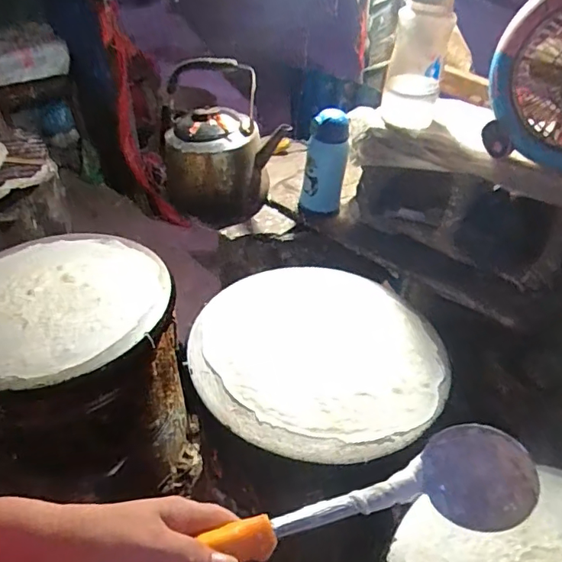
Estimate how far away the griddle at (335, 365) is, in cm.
75.4
